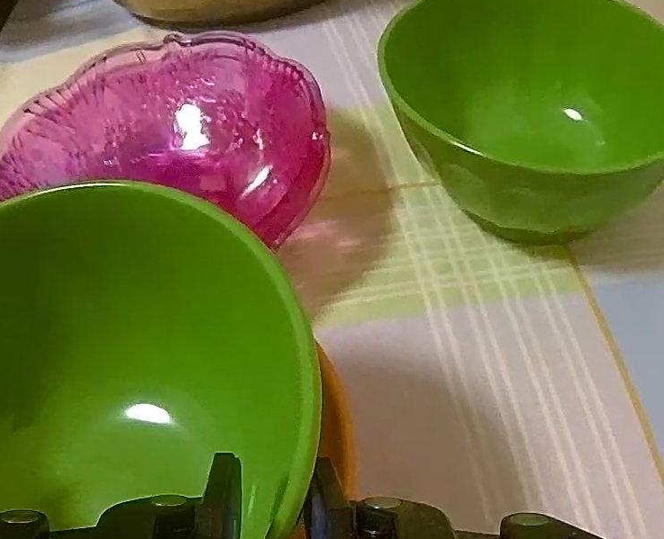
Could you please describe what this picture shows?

Two green bowls, a pink see-through scalloped dish and part of an orange item sit on a plaid cloth, with dark gripper parts along the bottom edge.

Between the small green bowl seen at (543, 112) and the spot at (368, 400), which is nearer the lens?

The spot at (368, 400)

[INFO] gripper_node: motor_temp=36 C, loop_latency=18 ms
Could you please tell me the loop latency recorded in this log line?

The loop latency recorded is 18 ms.

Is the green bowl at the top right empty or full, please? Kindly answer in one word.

Empty

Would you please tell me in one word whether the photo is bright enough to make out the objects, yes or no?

Yes

